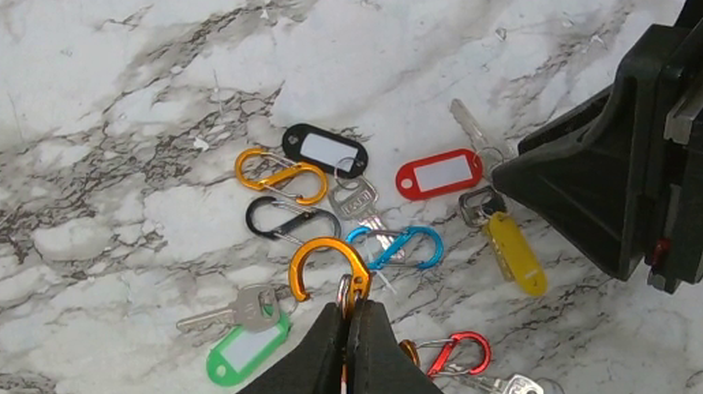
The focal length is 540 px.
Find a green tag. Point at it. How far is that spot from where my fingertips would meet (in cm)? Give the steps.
Where the fingertips would meet: at (351, 315), depth ≈ 14.9 cm
Green tag: at (243, 349), depth ≈ 27.1 cm
Forward = object depth - fingertip depth = 27.1 - 14.9 = 12.2 cm
Right of the fingertips ≈ -6.1 cm
Down from the fingertips ≈ 3.3 cm
Straight-line distance = √(forward² + right² + down²) = √(12.2² + (-6.1)² + 3.3²) = 14.0 cm
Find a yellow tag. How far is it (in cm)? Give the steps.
Position in the image: (516, 261)
Opposite edges: (492, 216), (536, 296)
Apparent size = √((536 - 492)² + (296 - 216)²) = 91 px
Actual size ≈ 4.9 cm
Distance from the camera = focal length × actual size / apparent size = 540 × 4.9 / 91 = 29.1 cm
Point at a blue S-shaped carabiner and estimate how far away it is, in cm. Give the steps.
Position in the image: (402, 237)
Opposite edges: (395, 231), (395, 265)
Apparent size = 265 - 231 = 34 px
Actual size ≈ 1.8 cm
Distance from the camera = focal length × actual size / apparent size = 540 × 1.8 / 34 = 28.6 cm
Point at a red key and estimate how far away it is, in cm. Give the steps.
Position in the image: (449, 172)
Opposite edges: (396, 186), (482, 163)
Apparent size = √((482 - 396)² + (186 - 163)²) = 89 px
Actual size ≈ 4.9 cm
Distance from the camera = focal length × actual size / apparent size = 540 × 4.9 / 89 = 29.7 cm
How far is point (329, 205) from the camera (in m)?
0.289
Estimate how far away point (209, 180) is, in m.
0.289
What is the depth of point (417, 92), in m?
0.304
